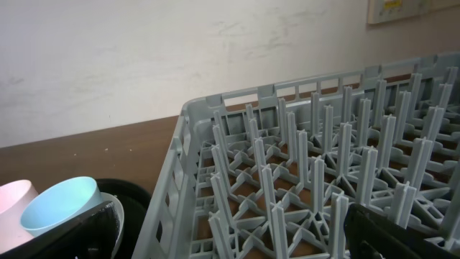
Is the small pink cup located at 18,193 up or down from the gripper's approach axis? Down
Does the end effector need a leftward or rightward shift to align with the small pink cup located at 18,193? Left
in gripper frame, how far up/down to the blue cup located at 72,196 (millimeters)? 124 mm down
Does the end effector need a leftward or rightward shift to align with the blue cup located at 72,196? Left
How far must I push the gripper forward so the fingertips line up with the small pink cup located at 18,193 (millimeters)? 164 mm
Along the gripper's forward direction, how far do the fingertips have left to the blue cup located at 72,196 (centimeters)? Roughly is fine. 15 cm
